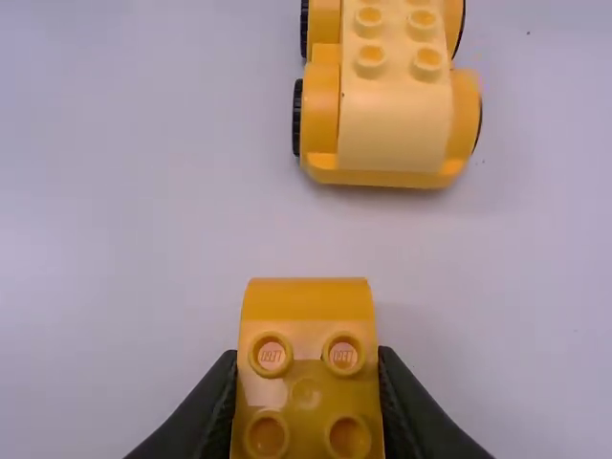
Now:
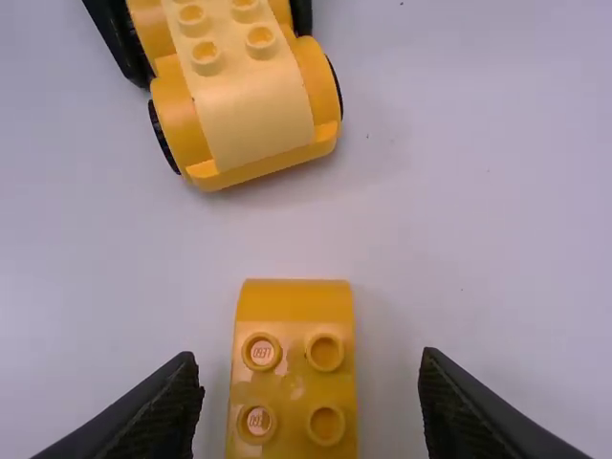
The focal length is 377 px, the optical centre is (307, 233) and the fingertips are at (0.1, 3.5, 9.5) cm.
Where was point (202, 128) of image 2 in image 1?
[339, 123]
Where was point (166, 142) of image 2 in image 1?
[300, 123]
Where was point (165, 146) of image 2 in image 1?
[297, 126]
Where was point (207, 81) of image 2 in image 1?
[361, 83]
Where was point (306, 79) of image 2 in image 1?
[454, 112]
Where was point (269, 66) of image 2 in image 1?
[424, 89]
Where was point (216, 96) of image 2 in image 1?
[365, 99]
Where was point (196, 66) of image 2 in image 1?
[356, 65]
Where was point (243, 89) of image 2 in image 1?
[393, 102]
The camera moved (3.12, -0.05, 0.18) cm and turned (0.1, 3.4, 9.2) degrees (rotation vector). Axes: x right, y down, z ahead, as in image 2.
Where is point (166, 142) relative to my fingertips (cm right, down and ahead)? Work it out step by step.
Same point in image 1: (300, 123)
Lens distortion: small
Corrected for the turn = (300, 123) rotated by (-0.1, -3.4, -9.2) degrees = (260, 128)
Disparity in x = 260 − 166 = 94 px
Pixels from centre = 260 − 307 = -47 px
Depth = (focal length × move right − pixels from centre × move ahead) ÷ disparity = (377 × 3.12 − (-47) × 0.18) ÷ 94 = (1176.24 − (-8.46)) ÷ 94 = 1184.7 ÷ 94 = 12.6 cm
Right of the camera = (x − centre x) × depth ÷ focal length = (166 − 307) × 12.6 ÷ 377 = -4.7 cm
Down from the camera = (y − centre y) × depth ÷ focal length = (142 − 233) × 12.6 ÷ 377 = -3.0 cm
From the fingertips = (right, down, depth) − fingertips = (-4.7, -3.0, 12.6) − (0.1, 3.5, 9.5) = (-4.8, -6.5, 3.1) cm
Would closing now pinch that exact spot? no
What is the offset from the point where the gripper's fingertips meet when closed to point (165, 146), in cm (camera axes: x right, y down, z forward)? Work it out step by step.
Same point in image 1: (297, 126)
Lens distortion: small
Corrected for the turn = (297, 126) rotated by (-0.1, -3.4, -9.2) degrees = (258, 131)
Disparity in x = 258 − 165 = 93 px
Pixels from centre = 258 − 307 = -49 px
Depth = (focal length × move right − pixels from centre × move ahead) ÷ disparity = (377 × 3.12 − (-49) × 0.18) ÷ 93 = (1176.24 − (-8.82)) ÷ 93 = 1185.06 ÷ 93 = 12.7 cm
Right of the camera = (x − centre x) × depth ÷ focal length = (165 − 307) × 12.7 ÷ 377 = -4.8 cm
Down from the camera = (y − centre y) × depth ÷ focal length = (146 − 233) × 12.7 ÷ 377 = -2.9 cm
From the fingertips = (right, down, depth) − fingertips = (-4.8, -2.9, 12.7) − (0.1, 3.5, 9.5) = (-4.9, -6.4, 3.2) cm
Would closing now pinch that exact spot? no
